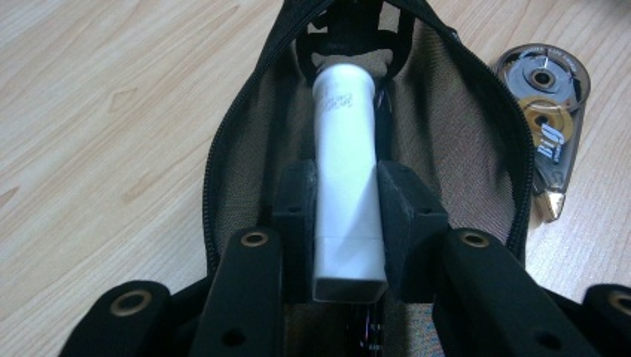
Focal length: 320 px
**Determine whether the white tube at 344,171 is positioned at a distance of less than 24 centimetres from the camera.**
Yes.

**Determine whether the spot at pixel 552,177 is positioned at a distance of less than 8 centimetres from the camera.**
No.

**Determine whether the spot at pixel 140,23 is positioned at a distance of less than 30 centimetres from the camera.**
Yes.

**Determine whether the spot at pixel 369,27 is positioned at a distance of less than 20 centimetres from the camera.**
Yes.

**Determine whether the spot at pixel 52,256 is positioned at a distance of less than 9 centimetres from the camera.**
No.

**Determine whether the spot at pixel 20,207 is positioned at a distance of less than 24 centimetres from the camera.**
Yes.

